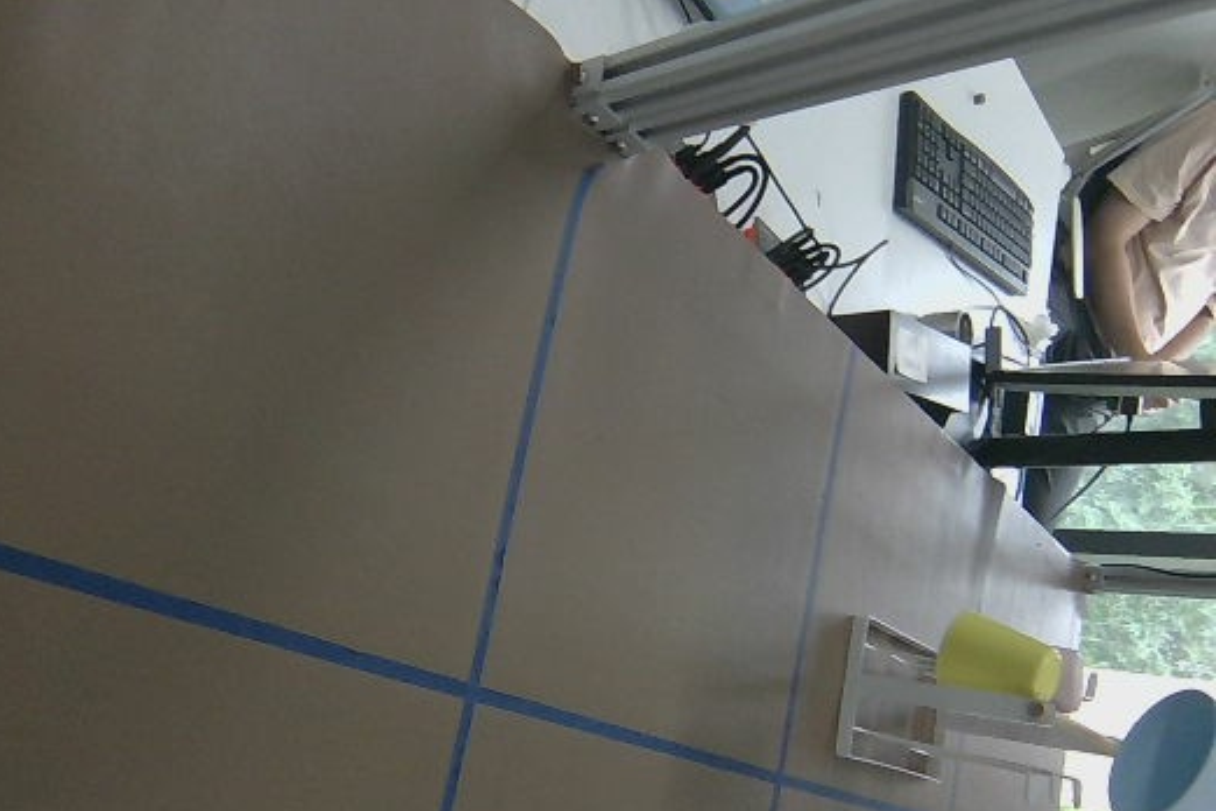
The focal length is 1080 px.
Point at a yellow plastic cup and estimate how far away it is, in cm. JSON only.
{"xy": [986, 658], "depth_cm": 94.0}
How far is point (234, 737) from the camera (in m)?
0.53
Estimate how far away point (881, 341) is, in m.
1.15
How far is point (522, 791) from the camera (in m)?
0.69
